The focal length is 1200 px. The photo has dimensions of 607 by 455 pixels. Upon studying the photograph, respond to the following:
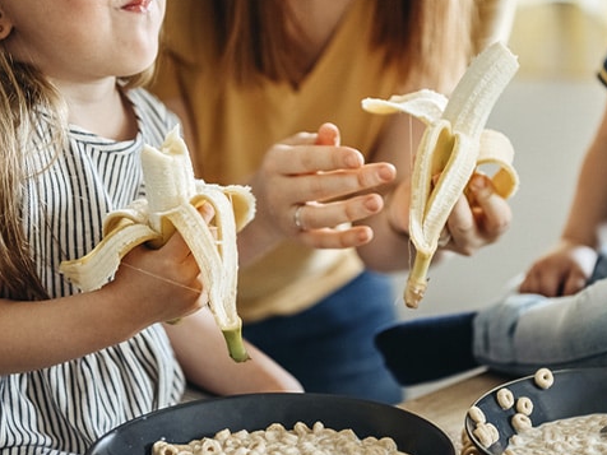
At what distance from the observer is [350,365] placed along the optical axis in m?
1.90

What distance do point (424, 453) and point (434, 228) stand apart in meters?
0.21

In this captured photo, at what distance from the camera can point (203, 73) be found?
165 cm

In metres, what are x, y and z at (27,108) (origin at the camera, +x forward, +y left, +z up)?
(1.10, 0.25, 0.11)

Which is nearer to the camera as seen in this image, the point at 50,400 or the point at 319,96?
the point at 50,400

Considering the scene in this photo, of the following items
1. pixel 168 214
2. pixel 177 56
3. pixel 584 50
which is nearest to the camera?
pixel 168 214

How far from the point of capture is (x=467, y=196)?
1.19m

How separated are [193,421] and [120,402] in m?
0.21

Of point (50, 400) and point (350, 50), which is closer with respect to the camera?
point (50, 400)

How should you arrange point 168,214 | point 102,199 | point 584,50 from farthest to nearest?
point 584,50
point 102,199
point 168,214

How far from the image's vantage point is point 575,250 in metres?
1.41

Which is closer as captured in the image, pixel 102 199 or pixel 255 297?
pixel 102 199

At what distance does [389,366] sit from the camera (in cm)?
138

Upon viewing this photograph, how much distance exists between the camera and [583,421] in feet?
3.31

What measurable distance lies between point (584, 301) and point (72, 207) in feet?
1.67

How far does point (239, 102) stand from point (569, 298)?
63 cm

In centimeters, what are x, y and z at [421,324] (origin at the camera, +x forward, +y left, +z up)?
(134, -13, -11)

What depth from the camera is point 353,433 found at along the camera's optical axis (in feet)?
3.17

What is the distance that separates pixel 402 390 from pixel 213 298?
1191 mm

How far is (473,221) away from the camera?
119 cm

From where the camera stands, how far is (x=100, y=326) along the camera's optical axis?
3.18 feet

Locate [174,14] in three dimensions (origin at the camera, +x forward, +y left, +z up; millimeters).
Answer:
(1593, 169, 280)

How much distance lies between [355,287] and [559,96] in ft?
2.48
